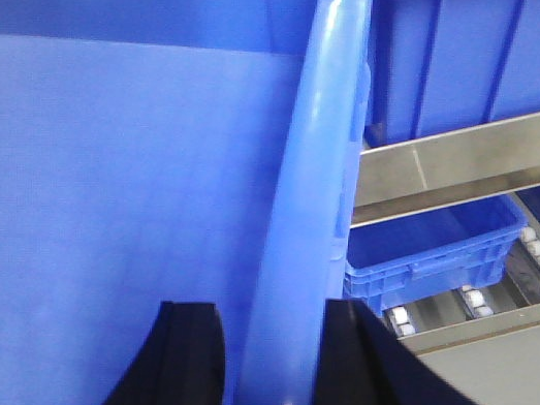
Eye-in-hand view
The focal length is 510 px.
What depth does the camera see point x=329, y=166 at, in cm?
roughly 13.5 cm
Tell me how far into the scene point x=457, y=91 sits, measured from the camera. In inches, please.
roughly 16.6 in
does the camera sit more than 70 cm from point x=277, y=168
no
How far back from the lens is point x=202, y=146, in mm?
roughly 314 mm
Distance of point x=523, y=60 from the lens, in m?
roughly 0.409 m
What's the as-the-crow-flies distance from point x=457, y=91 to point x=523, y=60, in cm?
roughly 5.3 cm
